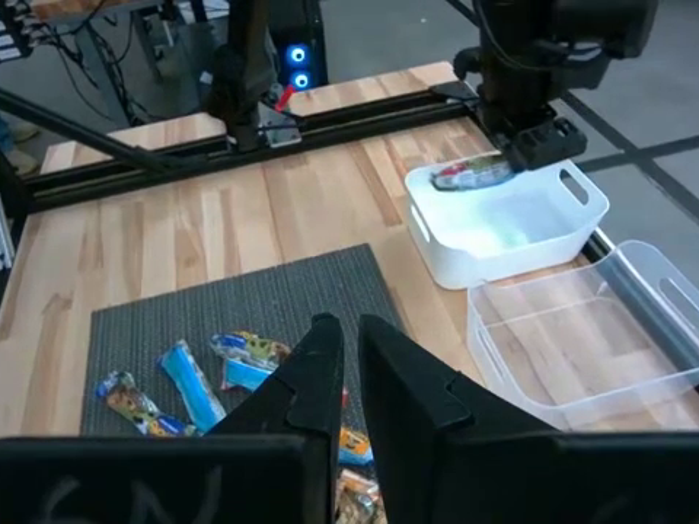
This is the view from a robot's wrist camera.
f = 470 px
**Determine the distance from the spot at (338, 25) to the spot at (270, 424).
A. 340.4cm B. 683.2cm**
A

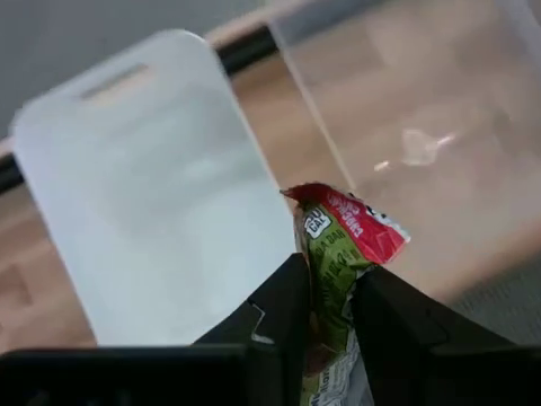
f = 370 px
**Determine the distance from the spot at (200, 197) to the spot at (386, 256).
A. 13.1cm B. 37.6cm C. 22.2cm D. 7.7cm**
C

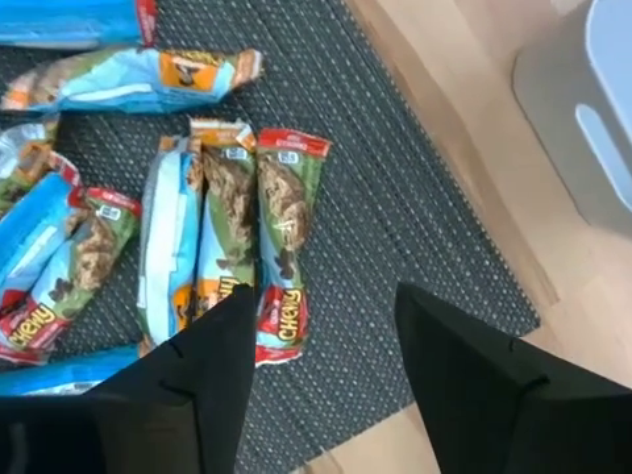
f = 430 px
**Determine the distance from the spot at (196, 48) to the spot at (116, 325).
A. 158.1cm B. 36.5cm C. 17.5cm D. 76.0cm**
C

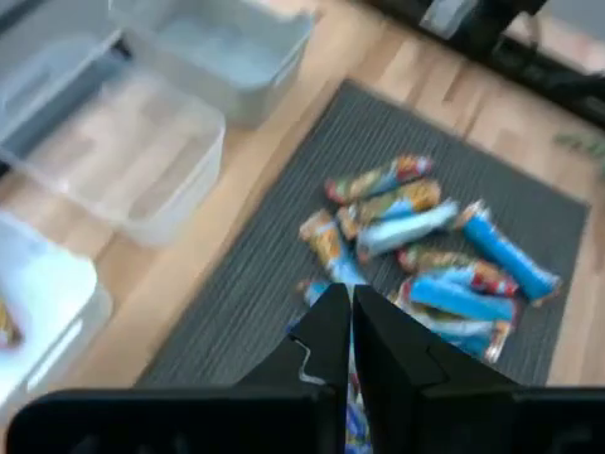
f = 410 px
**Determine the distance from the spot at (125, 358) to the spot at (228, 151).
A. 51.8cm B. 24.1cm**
B

